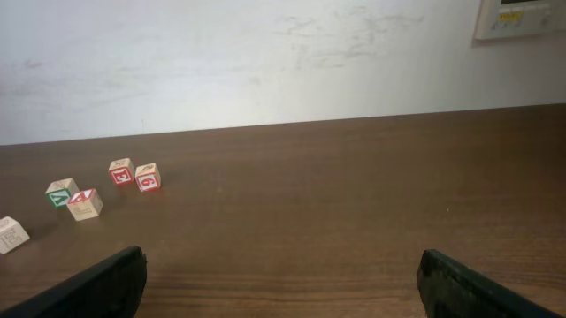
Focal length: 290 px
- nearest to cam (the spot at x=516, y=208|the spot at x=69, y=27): The spot at x=516, y=208
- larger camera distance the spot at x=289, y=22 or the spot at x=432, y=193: The spot at x=289, y=22
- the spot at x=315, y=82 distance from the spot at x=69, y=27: 492 millimeters
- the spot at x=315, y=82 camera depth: 584 millimeters
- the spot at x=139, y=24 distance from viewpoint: 544 millimeters
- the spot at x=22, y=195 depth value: 474 millimeters
